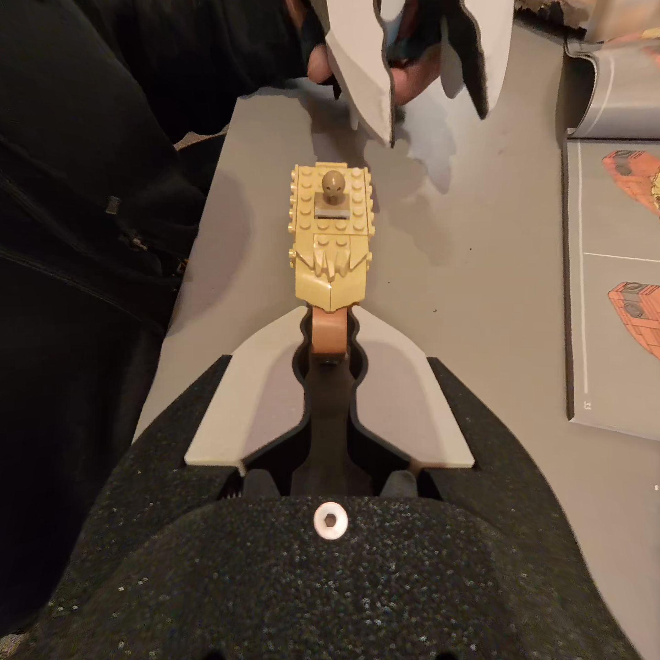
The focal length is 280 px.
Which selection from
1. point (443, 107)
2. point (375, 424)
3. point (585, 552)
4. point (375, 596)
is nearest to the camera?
point (375, 596)

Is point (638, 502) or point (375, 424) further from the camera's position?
point (638, 502)

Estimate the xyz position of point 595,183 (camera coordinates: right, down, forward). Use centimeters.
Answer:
(16.6, -9.2, 17.3)

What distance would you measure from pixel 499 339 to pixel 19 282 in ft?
0.791

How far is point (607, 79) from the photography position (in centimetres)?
16.3

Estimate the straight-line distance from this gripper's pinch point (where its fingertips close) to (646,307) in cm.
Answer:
16.6

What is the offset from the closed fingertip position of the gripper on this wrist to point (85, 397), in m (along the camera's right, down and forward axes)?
(-0.134, 0.047, 0.008)

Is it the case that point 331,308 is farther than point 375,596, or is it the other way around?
point 331,308

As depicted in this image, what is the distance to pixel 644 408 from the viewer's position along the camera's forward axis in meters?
0.130

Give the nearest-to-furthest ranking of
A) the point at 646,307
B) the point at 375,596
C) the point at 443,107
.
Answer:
the point at 375,596, the point at 646,307, the point at 443,107

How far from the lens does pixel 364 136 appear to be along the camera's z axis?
22.5 cm

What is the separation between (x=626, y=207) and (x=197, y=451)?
9.92 inches

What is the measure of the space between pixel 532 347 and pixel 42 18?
1.034ft

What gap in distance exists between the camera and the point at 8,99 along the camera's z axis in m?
0.131

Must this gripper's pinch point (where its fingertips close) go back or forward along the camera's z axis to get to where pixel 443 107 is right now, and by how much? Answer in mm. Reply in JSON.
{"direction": "forward", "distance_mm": 78}

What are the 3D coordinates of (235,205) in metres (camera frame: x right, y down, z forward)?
(-0.075, -0.099, 0.220)

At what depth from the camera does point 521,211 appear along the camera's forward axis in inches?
7.06

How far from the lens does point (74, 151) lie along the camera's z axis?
0.155 m

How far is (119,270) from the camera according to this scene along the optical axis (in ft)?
0.542

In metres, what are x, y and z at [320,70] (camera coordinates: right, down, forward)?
(-0.005, -0.142, 0.152)

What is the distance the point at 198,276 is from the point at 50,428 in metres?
0.117

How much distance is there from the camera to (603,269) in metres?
0.155

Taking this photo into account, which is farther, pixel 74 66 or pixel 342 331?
pixel 74 66

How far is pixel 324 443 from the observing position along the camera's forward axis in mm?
149

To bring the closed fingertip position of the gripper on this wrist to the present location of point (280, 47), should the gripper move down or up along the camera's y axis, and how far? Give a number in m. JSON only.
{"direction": "up", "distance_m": 0.222}

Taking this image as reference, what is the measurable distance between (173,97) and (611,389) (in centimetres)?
40.0

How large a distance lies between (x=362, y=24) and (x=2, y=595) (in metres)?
0.317
